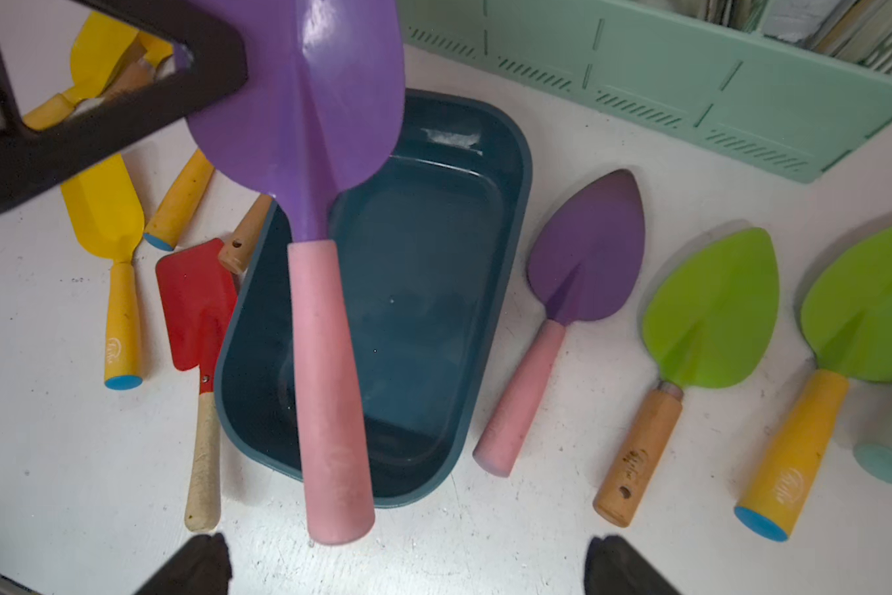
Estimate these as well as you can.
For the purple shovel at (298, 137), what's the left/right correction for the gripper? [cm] 4.2cm left
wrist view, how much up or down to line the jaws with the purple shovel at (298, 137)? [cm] 6.9cm up
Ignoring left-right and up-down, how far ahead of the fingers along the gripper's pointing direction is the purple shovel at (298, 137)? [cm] 10.0cm
